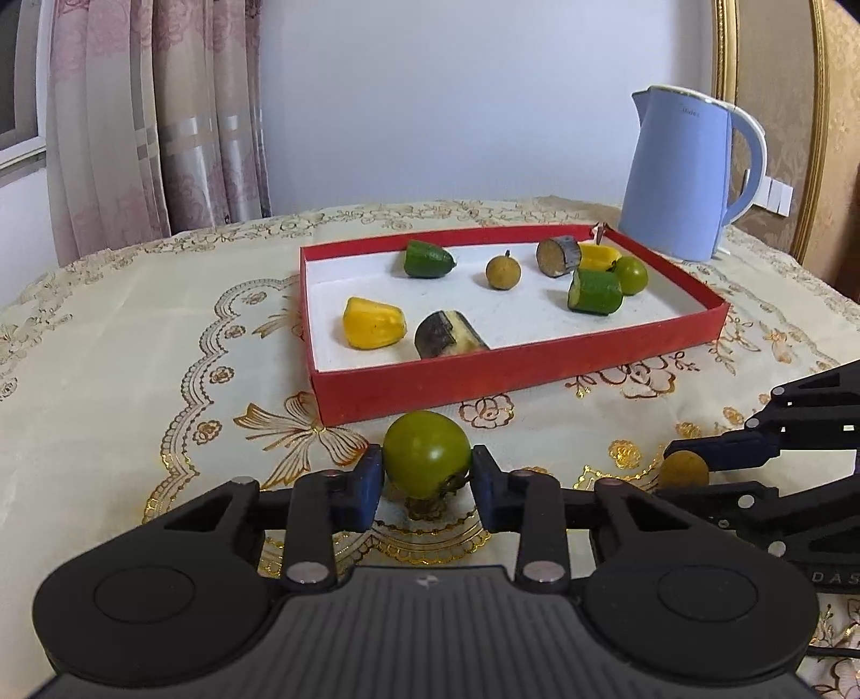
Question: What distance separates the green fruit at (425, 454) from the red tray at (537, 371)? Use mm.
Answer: about 105 millimetres

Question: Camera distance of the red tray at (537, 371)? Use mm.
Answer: about 221 millimetres

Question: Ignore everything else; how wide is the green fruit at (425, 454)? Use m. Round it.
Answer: about 0.03 metres

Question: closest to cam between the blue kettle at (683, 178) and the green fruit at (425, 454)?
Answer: the green fruit

